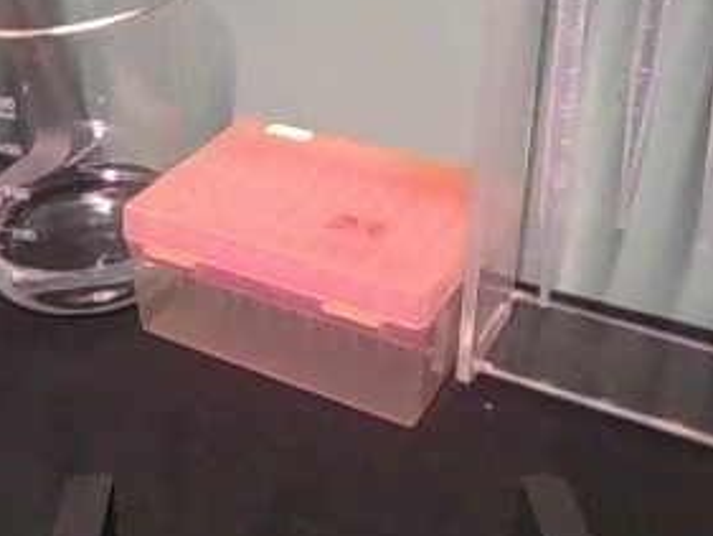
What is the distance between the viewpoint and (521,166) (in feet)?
1.15

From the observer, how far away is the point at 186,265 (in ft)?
1.09

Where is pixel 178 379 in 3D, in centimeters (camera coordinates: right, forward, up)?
(-6.2, 34.6, -3.8)

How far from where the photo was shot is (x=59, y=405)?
1.094 ft

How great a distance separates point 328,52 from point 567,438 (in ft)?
0.55

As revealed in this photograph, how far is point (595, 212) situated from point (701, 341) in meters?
0.06

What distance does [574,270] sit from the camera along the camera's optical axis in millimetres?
383

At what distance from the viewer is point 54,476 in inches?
12.10

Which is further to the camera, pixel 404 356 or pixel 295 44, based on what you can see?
pixel 295 44

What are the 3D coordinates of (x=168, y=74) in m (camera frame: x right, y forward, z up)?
(-0.067, 0.349, 0.069)

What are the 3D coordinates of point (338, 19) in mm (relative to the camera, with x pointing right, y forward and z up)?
(-7, 374, 94)

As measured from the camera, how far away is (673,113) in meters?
0.34

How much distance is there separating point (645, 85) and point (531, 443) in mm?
122

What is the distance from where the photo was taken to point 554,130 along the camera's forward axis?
1.135 ft

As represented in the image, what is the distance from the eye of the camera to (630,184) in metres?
0.35

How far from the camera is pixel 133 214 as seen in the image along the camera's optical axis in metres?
0.34

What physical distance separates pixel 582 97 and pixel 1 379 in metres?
0.22

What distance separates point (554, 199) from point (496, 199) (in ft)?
0.12
